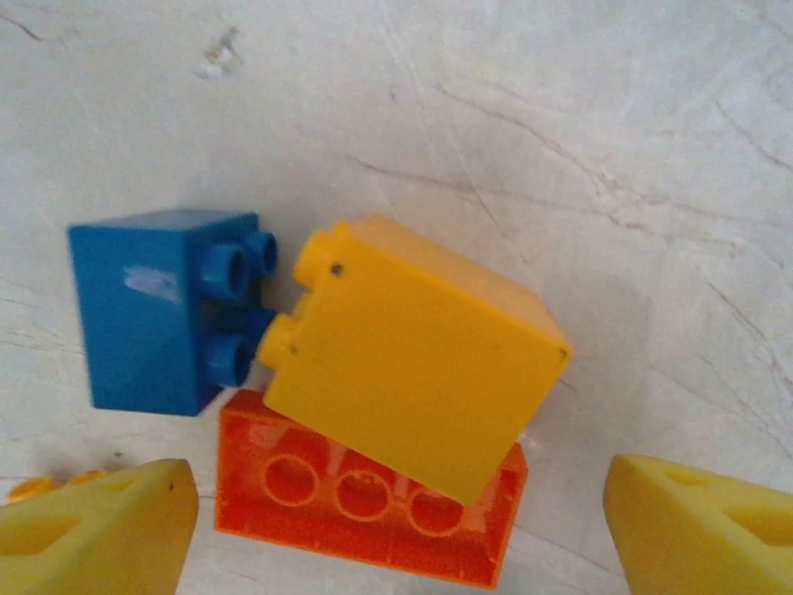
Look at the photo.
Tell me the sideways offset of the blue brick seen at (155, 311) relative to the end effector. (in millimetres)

My estimate is 39 mm left.

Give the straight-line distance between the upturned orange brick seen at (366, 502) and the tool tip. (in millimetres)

About 15 mm from the upturned orange brick seen at (366, 502).

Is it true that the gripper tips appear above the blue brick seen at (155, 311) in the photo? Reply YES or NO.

NO.

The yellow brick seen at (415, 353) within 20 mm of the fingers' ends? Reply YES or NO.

NO.

